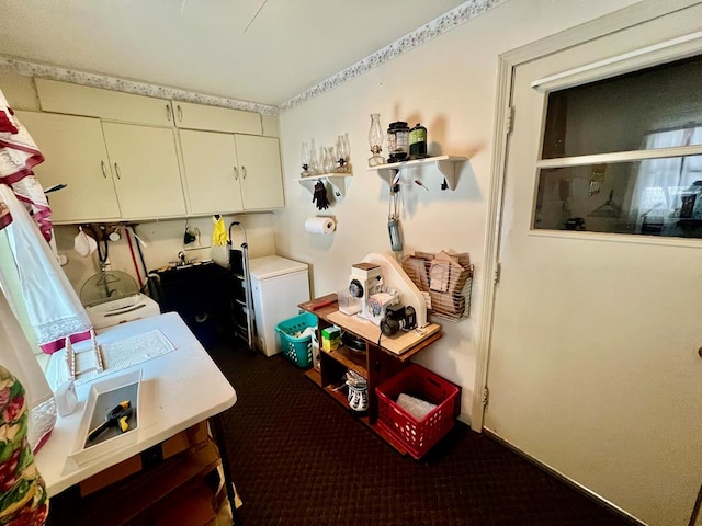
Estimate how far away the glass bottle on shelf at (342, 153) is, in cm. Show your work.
Edge pixels: (342, 134), (344, 173)
Real size across the view ≈ 28.6 cm
Apparent size = √((344 - 342)² + (173 - 134)²) = 39 px
Focal length ≈ 280 px
Distance = focal length · real size / apparent size = 280 · 28.6 / 39 = 205.3 cm
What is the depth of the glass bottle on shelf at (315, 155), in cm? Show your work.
Edge pixels: (313, 139), (315, 175)
Real size across the view ≈ 29.8 cm
Apparent size = √((315 - 313)² + (175 - 139)²) = 36 px
Distance = focal length · real size / apparent size = 280 · 29.8 / 36 = 231.8 cm
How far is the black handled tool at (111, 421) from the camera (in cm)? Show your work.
Edge pixels: (88, 442), (129, 401)
Real size across the view ≈ 19.2 cm
Apparent size = √((129 - 88)² + (442 - 401)²) = 58 px
Distance = focal length · real size / apparent size = 280 · 19.2 / 58 = 92.7 cm
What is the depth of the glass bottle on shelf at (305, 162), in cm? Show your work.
Edge pixels: (305, 142), (304, 177)
Real size across the view ≈ 29.4 cm
Apparent size = √((305 - 304)² + (177 - 142)²) = 35 px
Distance = focal length · real size / apparent size = 280 · 29.4 / 35 = 235.2 cm
